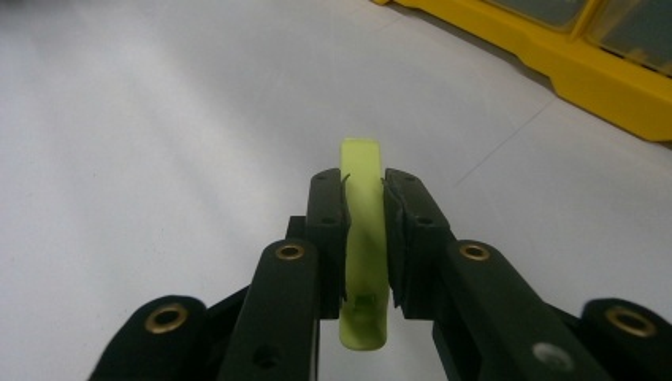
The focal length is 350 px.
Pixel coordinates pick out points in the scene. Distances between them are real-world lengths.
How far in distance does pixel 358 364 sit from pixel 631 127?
17.6cm

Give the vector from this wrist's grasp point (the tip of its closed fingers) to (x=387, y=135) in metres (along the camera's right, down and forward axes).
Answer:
(0.020, -0.036, 0.076)

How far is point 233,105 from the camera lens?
210mm

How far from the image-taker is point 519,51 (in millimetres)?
197

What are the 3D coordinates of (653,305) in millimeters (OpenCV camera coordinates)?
(122, 44, 131)

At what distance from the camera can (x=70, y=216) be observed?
0.564 feet

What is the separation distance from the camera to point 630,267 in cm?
14.0

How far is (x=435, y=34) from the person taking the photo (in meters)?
0.235

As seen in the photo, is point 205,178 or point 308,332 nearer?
point 308,332

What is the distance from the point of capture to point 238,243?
0.519ft

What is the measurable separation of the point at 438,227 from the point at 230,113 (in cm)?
16.6

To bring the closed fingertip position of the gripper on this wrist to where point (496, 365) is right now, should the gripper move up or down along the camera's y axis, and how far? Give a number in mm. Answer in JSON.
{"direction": "down", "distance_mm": 18}

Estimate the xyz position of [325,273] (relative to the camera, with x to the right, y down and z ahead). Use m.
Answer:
(-0.002, 0.019, 0.076)

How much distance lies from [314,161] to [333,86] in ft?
0.192

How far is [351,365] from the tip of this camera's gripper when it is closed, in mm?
61

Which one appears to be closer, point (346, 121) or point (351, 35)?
point (346, 121)

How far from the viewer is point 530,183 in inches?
6.50

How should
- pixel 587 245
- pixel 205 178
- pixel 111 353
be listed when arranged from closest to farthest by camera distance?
pixel 111 353 < pixel 587 245 < pixel 205 178

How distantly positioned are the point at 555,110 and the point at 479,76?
0.046m

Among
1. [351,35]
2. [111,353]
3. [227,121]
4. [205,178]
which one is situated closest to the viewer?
[111,353]

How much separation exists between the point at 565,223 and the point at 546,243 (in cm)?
1.5

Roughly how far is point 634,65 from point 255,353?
21.3cm

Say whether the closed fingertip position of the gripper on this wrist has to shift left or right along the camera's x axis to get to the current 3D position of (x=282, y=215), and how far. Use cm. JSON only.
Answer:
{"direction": "left", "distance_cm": 3.4}

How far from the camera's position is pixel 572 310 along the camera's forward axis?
0.132m

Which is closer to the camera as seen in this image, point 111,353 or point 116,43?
point 111,353

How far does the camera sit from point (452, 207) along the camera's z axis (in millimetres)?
161

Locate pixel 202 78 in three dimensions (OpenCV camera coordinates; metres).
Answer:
(-0.088, -0.073, 0.226)
